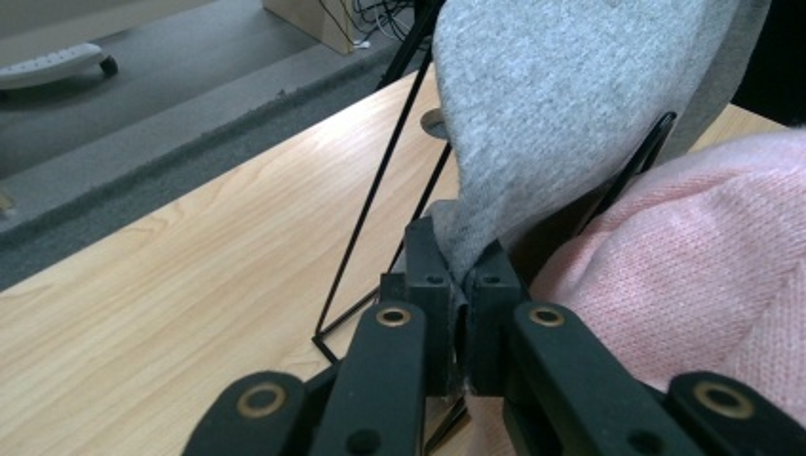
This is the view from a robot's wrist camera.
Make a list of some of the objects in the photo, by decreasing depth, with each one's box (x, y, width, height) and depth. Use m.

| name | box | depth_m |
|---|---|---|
| office chair base | [0, 44, 118, 47] | 1.311 |
| pink knit cloth | [470, 131, 336, 323] | 0.096 |

